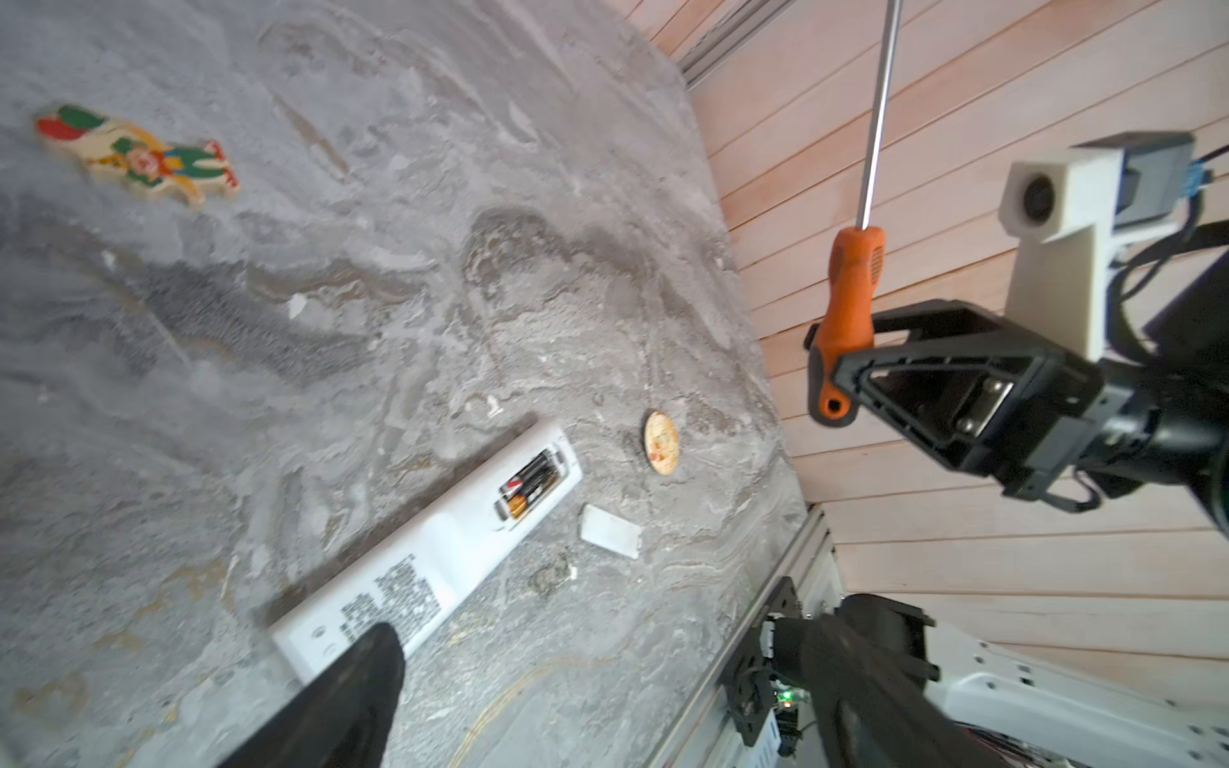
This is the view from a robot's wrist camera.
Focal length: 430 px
Query: Not the length, the width: how wide is the white remote control? I need it in cm. Answer in JSON.
Result: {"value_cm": 4.9}
Query: Determine the distance from the loose white battery cover @ (610, 530) to the screwdriver @ (849, 312). I need it in cm. Answer in JSON.
Result: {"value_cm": 21.5}
Query: How far does the camera sit from the screwdriver? I need it in cm. Answer in JSON.
Result: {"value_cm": 21.3}
